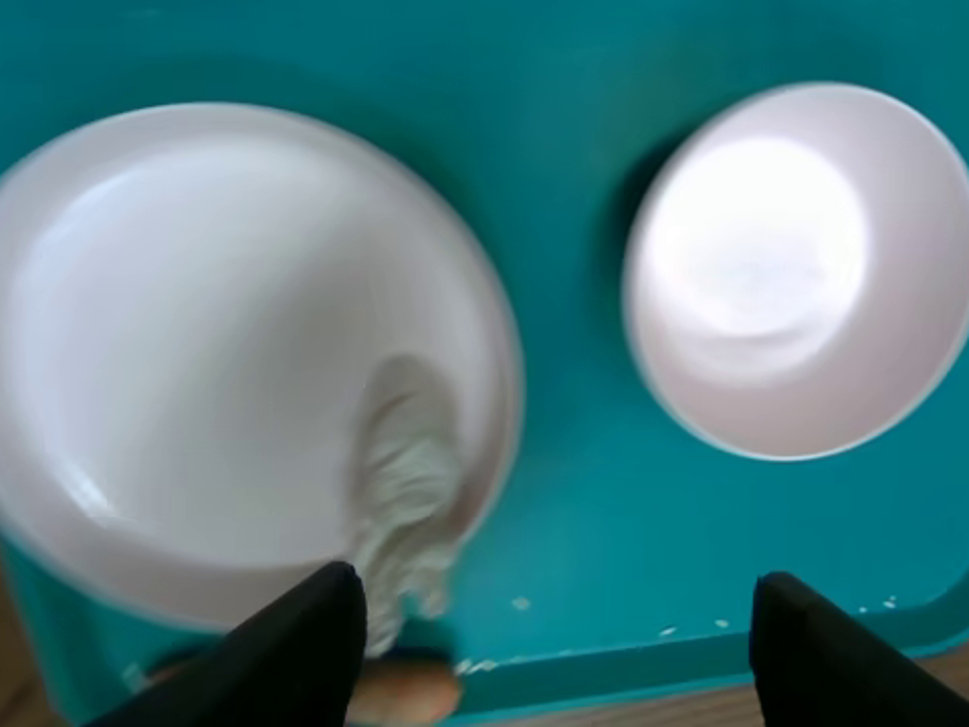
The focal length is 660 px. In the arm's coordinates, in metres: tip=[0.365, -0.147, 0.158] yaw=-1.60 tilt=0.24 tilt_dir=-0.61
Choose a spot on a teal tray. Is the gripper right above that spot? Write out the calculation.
Teal tray: pixel (533, 99)
Where the gripper would land: (504, 361)
Offset right in the image ≈ 0.012 m
Offset up in the image ≈ 0.088 m
Image right, in the arm's axes = (cos(yaw), sin(yaw)) = (cos(-1.60), sin(-1.60)) = (-0.029, -1.000)
Image up, in the arm's axes = (-sin(yaw), cos(yaw)) = (1.000, -0.029)
Move = offset right × image right + offset up × image up = 0.012 × (-0.029, -1.000) + 0.088 × (1.000, -0.029) = (0.088, -0.015) m
New position = tip + move = (0.365, -0.147) + (0.088, -0.015) = (0.453, -0.162) m
Length of the move = √(0.088² + (-0.015)²) = 0.089 m
Lined up (within 0.02 m)? 0.089 ≥ 0.02, so no
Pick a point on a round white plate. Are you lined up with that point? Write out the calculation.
Round white plate: pixel (206, 259)
Where the gripper would land: (504, 361)
Offset right in the image ≈ -0.102 m
Offset up in the image ≈ 0.034 m
Image right, in the arm's axes = (cos(yaw), sin(yaw)) = (cos(-1.60), sin(-1.60)) = (-0.029, -1.000)
Image up, in the arm's axes = (-sin(yaw), cos(yaw)) = (1.000, -0.029)
Move = offset right × image right + offset up × image up = -0.102 × (-0.029, -1.000) + 0.034 × (1.000, -0.029) = (0.037, 0.101) m
New position = tip + move = (0.365, -0.147) + (0.037, 0.101) = (0.402, -0.046) m
Length of the move = √(0.037² + 0.101²) = 0.108 m
Lined up (within 0.02 m)? 0.108 ≥ 0.02, so no
